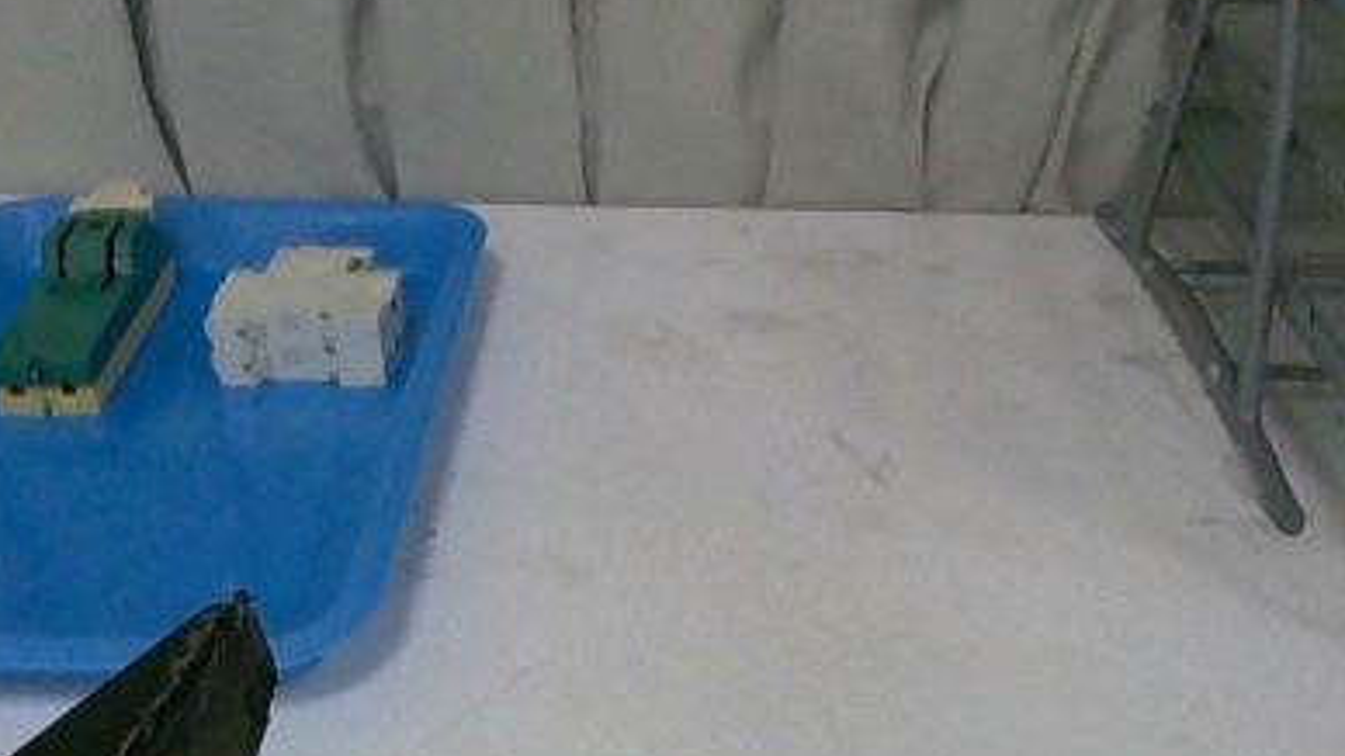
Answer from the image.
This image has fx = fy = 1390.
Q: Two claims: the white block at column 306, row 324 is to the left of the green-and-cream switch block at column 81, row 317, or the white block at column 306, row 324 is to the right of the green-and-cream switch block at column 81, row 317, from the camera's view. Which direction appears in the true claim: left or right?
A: right
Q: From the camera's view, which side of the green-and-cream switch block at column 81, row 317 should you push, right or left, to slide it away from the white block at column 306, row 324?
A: right
